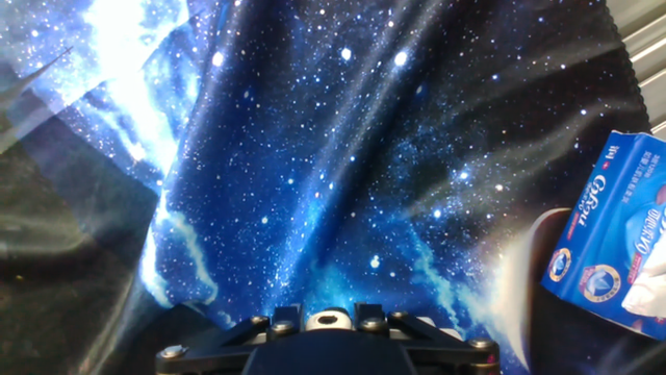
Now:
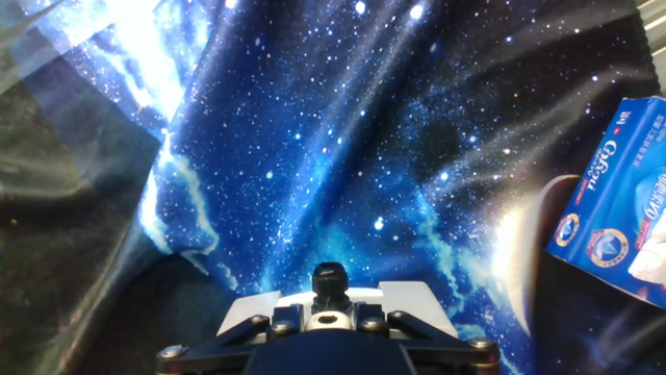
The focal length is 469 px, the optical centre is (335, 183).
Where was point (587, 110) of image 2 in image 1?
[576, 145]
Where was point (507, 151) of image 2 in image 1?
[499, 187]
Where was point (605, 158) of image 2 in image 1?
[595, 193]
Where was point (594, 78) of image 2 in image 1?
[583, 112]
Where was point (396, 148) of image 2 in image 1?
[388, 188]
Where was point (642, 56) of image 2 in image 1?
[630, 88]
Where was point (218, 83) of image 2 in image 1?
[209, 139]
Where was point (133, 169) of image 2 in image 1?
[132, 221]
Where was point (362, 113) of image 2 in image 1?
[352, 158]
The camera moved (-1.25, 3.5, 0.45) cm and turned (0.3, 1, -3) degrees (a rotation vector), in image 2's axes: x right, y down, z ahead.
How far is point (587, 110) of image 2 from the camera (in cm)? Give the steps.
In image 1: (576, 145)
Lens distortion: small
With the camera's turn undone = (576, 145) rotated by (-0.3, -1, 3) degrees = (567, 160)
Shift in y = 160 − 110 = 50 px
Pixels from centre = 160 − 183 = -23 px
Depth = (focal length × move down − pixels from centre × move ahead) ÷ shift = (469 × 3.5 − (-23) × 0.45) ÷ 50 = (1641.5 − (-10.35)) ÷ 50 = 1651.85 ÷ 50 = 33.0 cm
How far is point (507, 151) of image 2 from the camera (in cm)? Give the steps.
In image 1: (499, 187)
Lens distortion: small
With the camera's turn undone = (499, 187) rotated by (-0.3, -1, 3) degrees = (489, 198)
Shift in y = 198 − 151 = 47 px
Pixels from centre = 198 − 183 = 15 px
Depth = (focal length × move down − pixels from centre × move ahead) ÷ shift = (469 × 3.5 − 15 × 0.45) ÷ 47 = (1641.5 − 6.75) ÷ 47 = 1634.75 ÷ 47 = 34.8 cm
